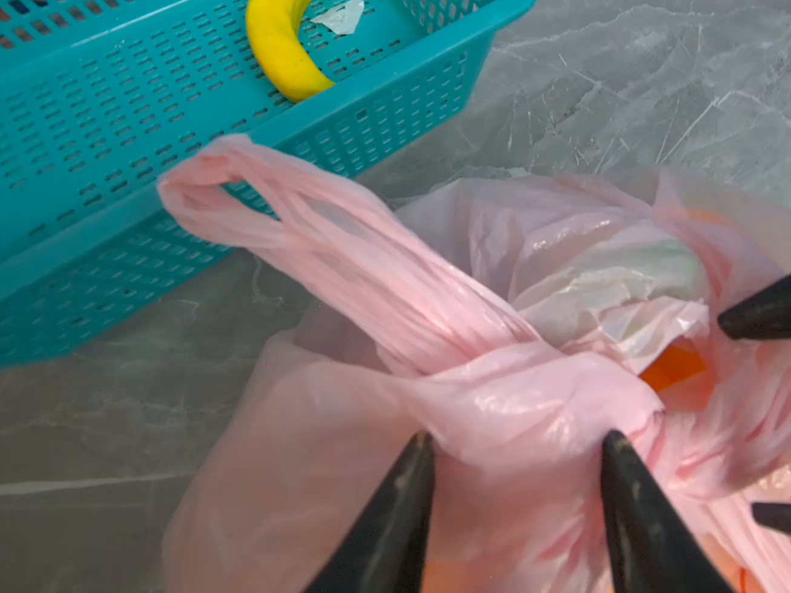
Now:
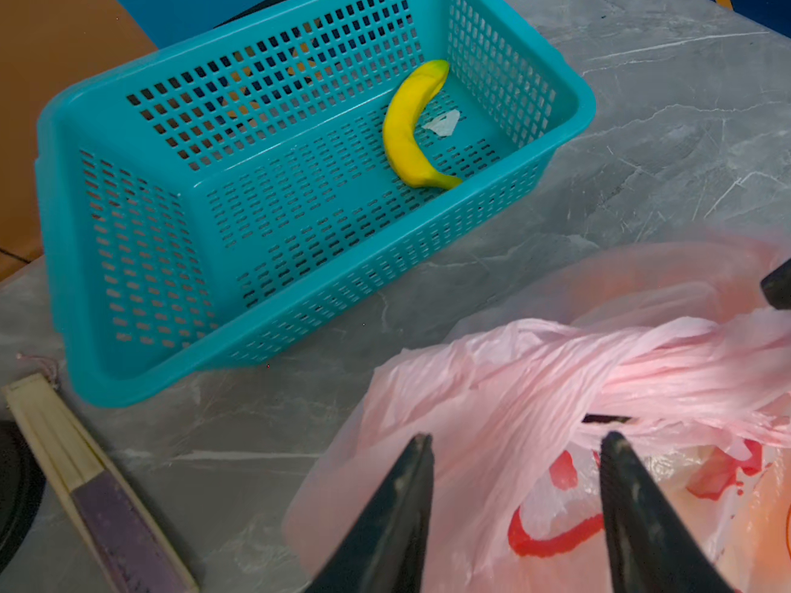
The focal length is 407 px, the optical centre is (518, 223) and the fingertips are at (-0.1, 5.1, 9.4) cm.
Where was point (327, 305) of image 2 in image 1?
[166, 253]
